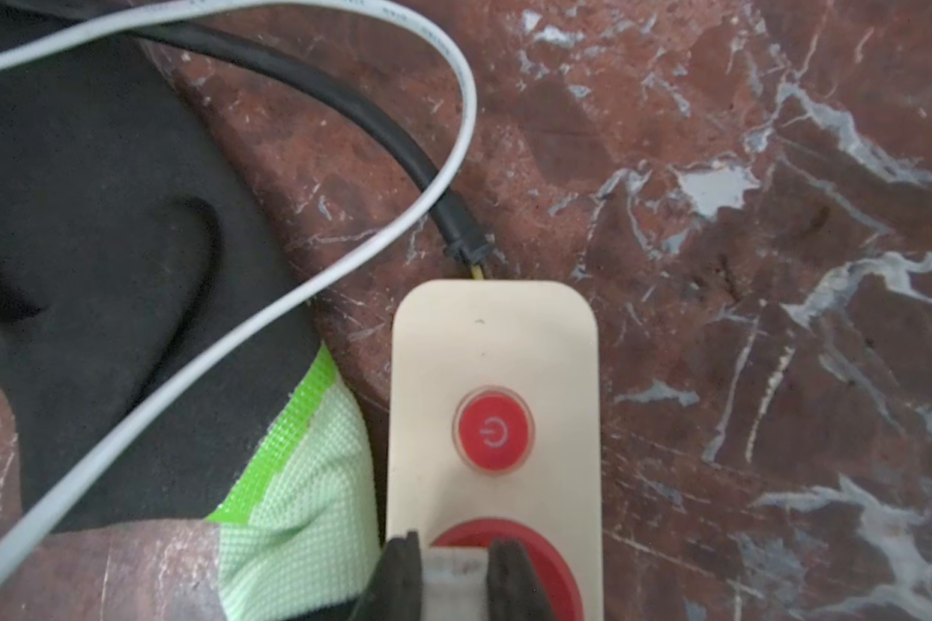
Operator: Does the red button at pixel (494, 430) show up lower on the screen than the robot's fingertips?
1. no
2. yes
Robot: 1
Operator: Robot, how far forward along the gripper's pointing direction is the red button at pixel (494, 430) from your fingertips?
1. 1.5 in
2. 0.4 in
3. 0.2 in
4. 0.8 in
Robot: 4
